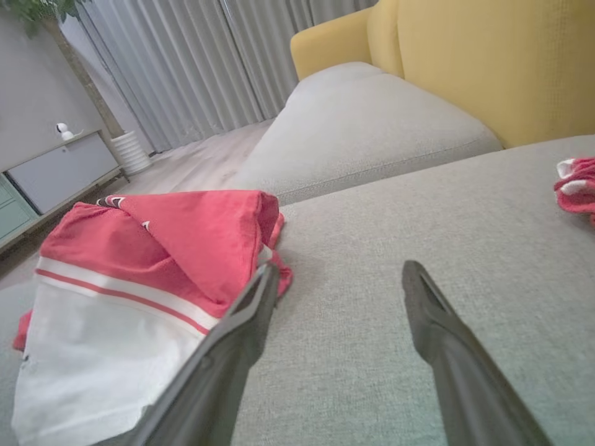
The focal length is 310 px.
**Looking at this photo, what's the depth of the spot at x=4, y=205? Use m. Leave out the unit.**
1.95

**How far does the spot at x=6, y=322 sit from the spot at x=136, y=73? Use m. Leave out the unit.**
3.88

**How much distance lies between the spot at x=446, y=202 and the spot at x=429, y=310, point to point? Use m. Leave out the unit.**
0.23

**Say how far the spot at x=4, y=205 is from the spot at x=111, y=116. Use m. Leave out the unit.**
1.52

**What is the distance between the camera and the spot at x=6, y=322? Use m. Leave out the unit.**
0.38

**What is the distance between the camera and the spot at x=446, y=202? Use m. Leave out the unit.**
0.27

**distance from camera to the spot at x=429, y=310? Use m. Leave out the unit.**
0.08

